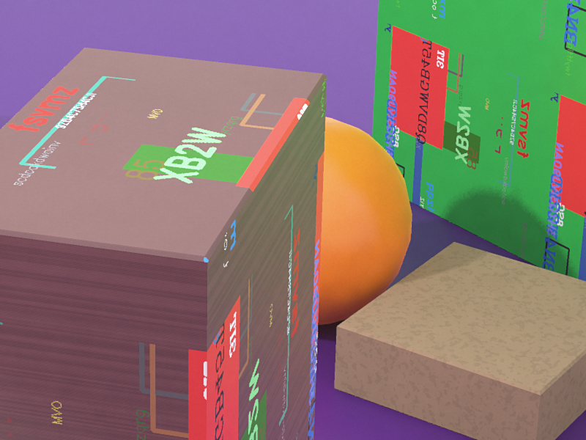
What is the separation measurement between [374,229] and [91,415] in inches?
10.72

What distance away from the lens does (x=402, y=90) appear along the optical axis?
73.5 centimetres

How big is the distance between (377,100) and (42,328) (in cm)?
41.4

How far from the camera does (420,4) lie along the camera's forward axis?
2.340 ft

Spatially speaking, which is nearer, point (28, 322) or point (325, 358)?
point (28, 322)

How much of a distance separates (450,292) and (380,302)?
0.03 metres

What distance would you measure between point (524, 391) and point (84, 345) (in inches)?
9.71

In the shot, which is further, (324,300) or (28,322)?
(324,300)

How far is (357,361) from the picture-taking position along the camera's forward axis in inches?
23.64

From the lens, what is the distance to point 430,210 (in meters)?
0.74

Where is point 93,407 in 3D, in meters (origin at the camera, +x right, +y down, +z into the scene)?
(-0.039, 0.037, 0.354)

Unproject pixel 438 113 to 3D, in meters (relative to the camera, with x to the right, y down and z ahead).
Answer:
(0.058, -0.042, 0.721)

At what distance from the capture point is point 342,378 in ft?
1.99

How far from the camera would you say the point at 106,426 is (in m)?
0.35

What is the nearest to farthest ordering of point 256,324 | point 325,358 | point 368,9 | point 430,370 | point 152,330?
1. point 152,330
2. point 256,324
3. point 430,370
4. point 325,358
5. point 368,9

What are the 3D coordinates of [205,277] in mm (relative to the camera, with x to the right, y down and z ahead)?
(-16, 11, 336)

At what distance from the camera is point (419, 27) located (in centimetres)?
71.7

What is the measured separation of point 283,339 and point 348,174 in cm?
20.8

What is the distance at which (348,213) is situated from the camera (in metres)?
0.61

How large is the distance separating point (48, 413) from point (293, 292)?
7.9cm

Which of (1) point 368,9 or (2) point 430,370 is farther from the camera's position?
(1) point 368,9

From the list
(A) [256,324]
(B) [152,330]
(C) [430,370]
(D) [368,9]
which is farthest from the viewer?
(D) [368,9]

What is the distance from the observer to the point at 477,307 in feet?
2.01
